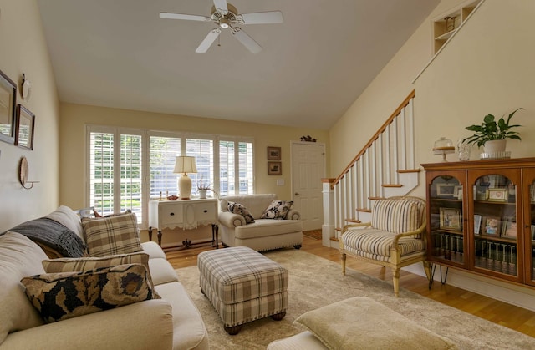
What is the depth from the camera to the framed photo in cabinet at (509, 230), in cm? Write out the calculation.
Edge pixels: (509, 219), (509, 238)
Physical size across the line of sight ≈ 16.7 cm
Size in the image = 238 − 219 = 19 px
Focal length ≈ 260 px
Depth = focal length × physical size / size in the image = 260 × 16.7 / 19 = 228.5 cm
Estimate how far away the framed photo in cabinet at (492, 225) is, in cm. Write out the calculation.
Edge pixels: (492, 216), (492, 235)
Physical size across the line of sight ≈ 17.5 cm
Size in the image = 235 − 216 = 19 px
Depth = focal length × physical size / size in the image = 260 × 17.5 / 19 = 239.5 cm
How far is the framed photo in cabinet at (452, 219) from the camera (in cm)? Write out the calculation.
Edge pixels: (439, 219), (462, 219)
Physical size across the line of sight ≈ 23.6 cm
Size in the image = 462 − 439 = 23 px
Depth = focal length × physical size / size in the image = 260 × 23.6 / 23 = 266.8 cm
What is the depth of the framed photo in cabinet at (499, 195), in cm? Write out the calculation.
Edge pixels: (488, 194), (508, 195)
Physical size across the line of sight ≈ 17.8 cm
Size in the image = √((508 − 488)² + (195 − 194)²) = 20 px
Depth = focal length × physical size / size in the image = 260 × 17.8 / 20 = 231.4 cm
